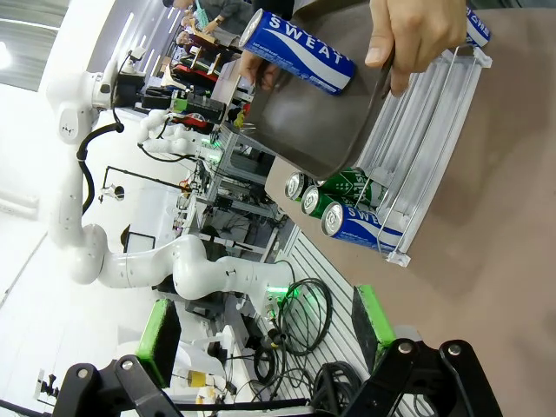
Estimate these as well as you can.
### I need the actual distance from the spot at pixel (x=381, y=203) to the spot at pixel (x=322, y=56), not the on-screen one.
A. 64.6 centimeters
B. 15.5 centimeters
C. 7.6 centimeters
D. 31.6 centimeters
D.

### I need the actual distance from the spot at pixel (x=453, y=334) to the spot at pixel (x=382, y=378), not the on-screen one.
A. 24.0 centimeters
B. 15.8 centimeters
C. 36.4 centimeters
C.

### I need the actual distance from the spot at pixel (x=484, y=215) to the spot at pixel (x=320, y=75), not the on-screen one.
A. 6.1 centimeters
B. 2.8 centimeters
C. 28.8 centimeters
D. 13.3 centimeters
C.

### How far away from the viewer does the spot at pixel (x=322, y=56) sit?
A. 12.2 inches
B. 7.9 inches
A.

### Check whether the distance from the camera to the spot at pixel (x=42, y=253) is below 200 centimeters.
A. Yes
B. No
B.

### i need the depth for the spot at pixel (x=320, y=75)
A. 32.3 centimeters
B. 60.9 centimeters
A.

